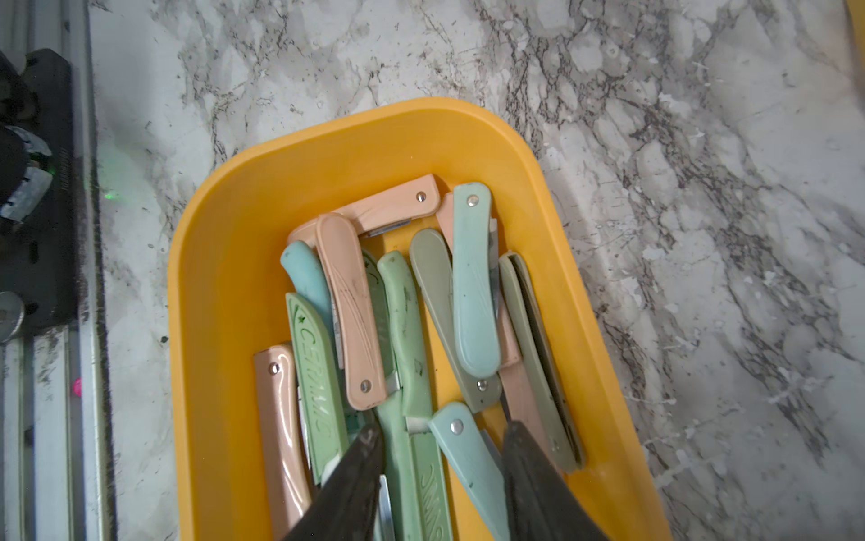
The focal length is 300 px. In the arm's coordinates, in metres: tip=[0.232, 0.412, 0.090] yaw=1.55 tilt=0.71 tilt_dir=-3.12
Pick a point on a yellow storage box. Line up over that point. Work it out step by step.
Yellow storage box: pixel (225, 281)
Where the gripper would land: (440, 407)
Offset right in the image ≈ -0.104 m
Offset up in the image ≈ 0.056 m
Image right, in the arm's axes = (cos(yaw), sin(yaw)) = (cos(1.55), sin(1.55)) = (0.021, 1.000)
Image up, in the arm's axes = (-sin(yaw), cos(yaw)) = (-1.000, 0.021)
Move = offset right × image right + offset up × image up = -0.104 × (0.021, 1.000) + 0.056 × (-1.000, 0.021) = (-0.058, -0.103) m
New position = tip + move = (0.232, 0.412) + (-0.058, -0.103) = (0.174, 0.309) m
Length of the move = √((-0.058)² + (-0.103)²) = 0.118 m
Already lined up (within 0.02 m)? 0.118 ≥ 0.02, so no
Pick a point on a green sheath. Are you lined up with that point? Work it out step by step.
Green sheath: pixel (316, 389)
Where the gripper would land: (440, 407)
Offset right in the image ≈ -0.058 m
Offset up in the image ≈ 0.009 m
Image right, in the arm's axes = (cos(yaw), sin(yaw)) = (cos(1.55), sin(1.55)) = (0.021, 1.000)
Image up, in the arm's axes = (-sin(yaw), cos(yaw)) = (-1.000, 0.021)
Move = offset right × image right + offset up × image up = -0.058 × (0.021, 1.000) + 0.009 × (-1.000, 0.021) = (-0.010, -0.058) m
New position = tip + move = (0.232, 0.412) + (-0.010, -0.058) = (0.222, 0.354) m
Length of the move = √((-0.010)² + (-0.058)²) = 0.059 m
Lined up (within 0.02 m)? 0.059 ≥ 0.02, so no
